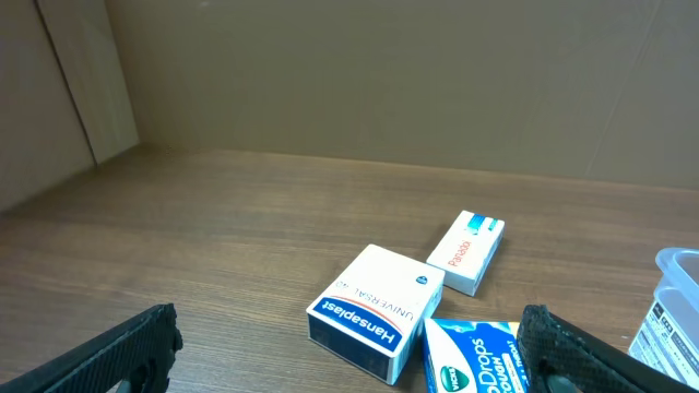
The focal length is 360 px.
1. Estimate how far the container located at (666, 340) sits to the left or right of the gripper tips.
Right: 8.0 inches.
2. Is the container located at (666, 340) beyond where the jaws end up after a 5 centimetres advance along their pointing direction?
Yes.
